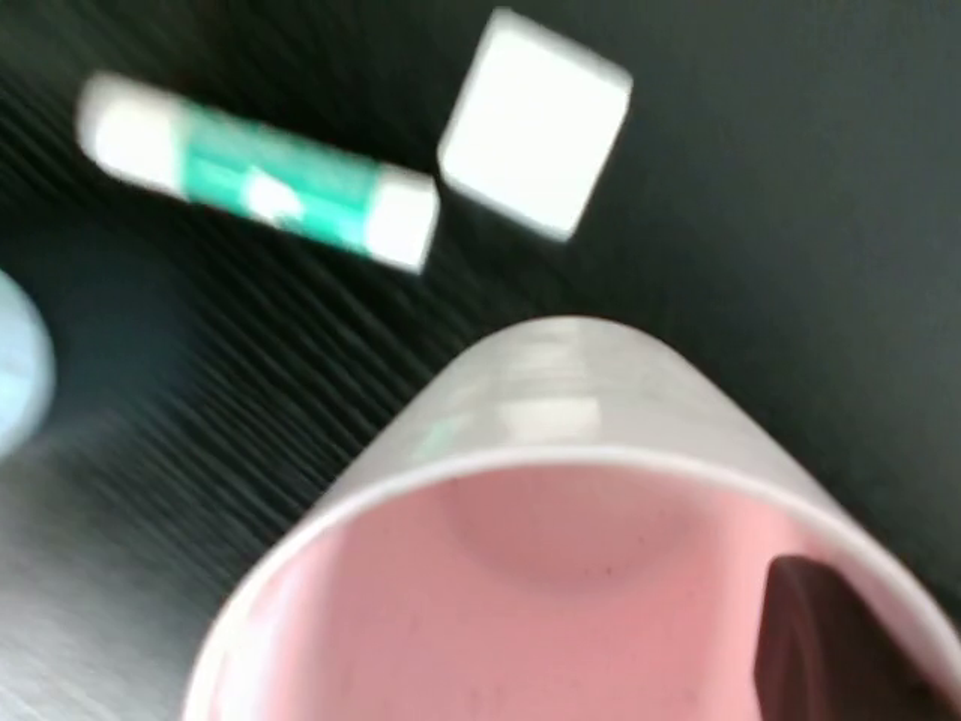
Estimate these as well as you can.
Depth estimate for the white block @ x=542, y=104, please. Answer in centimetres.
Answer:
23.9 cm
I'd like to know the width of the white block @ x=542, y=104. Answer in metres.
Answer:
0.042 m
